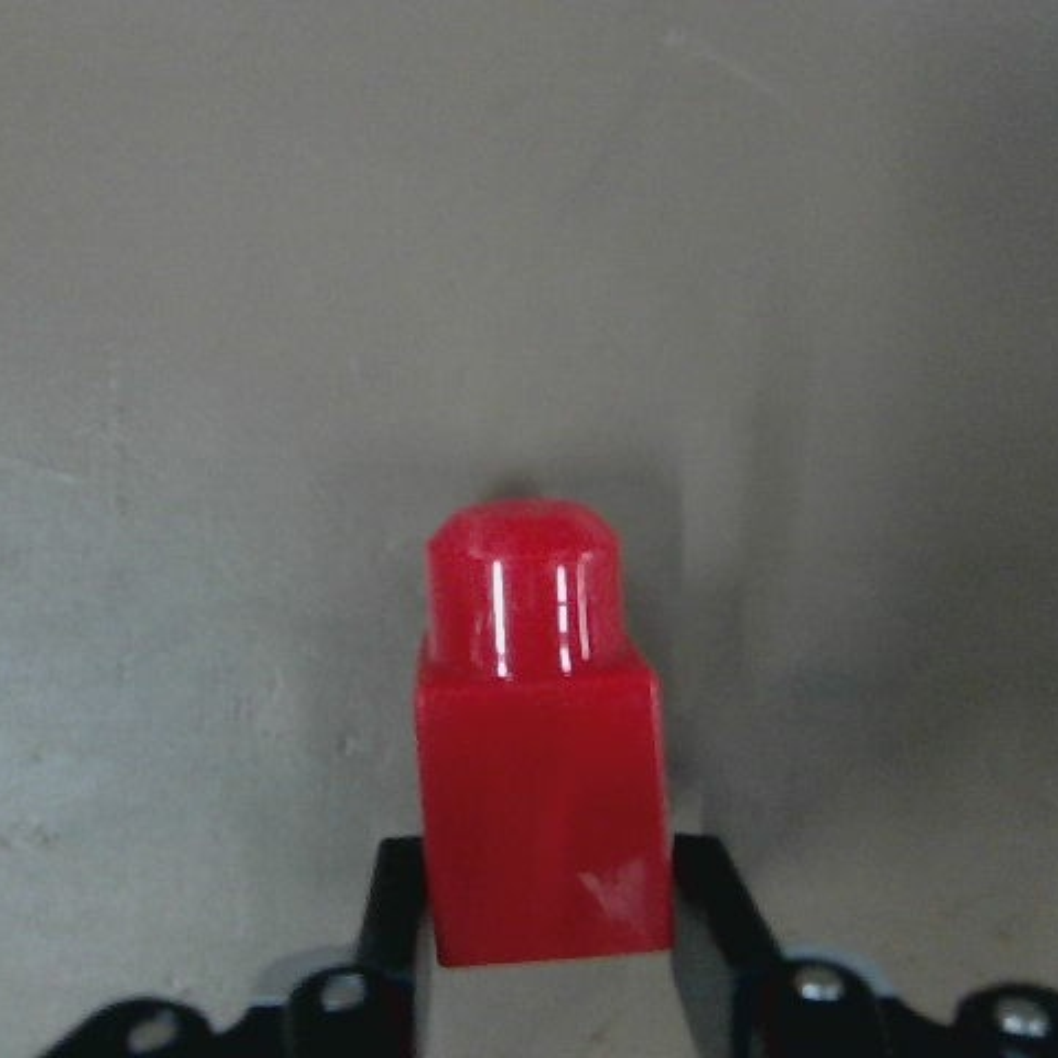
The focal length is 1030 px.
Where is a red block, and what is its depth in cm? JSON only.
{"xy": [536, 693], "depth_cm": 12.8}
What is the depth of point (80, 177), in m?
0.147
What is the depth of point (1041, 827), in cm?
16.5
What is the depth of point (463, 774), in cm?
12.9
